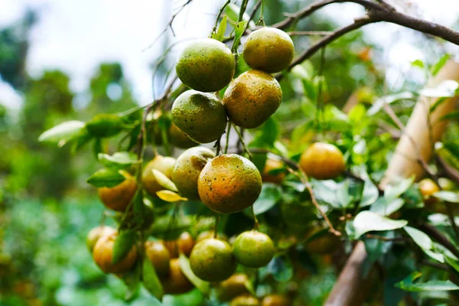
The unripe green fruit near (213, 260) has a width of 0.051 m.
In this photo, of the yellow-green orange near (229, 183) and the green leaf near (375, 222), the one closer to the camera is the yellow-green orange.
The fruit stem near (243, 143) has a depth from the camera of 0.580 m.
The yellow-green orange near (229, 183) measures 0.059 m across.
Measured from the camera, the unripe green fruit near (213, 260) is 0.626 m away.
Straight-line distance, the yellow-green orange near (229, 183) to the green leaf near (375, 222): 0.188 m.
